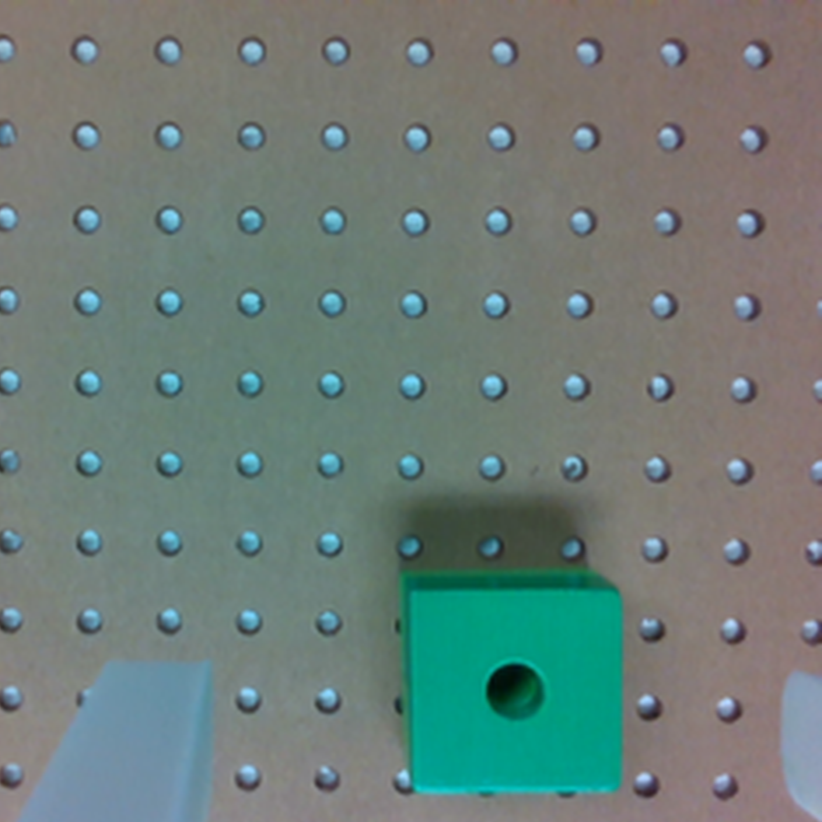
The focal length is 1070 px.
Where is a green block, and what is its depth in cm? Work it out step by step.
Location: (512, 655)
Opposite edges: (512, 571), (512, 792)
Size in pixels = 792 - 571 = 221 px
Real size ≈ 1.0 cm
Distance from the camera = focal length · real size / size in pixels = 1070 · 1.0 / 221 = 4.8 cm
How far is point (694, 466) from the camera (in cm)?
33.5
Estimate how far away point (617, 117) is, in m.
0.327
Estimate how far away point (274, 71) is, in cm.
32.7
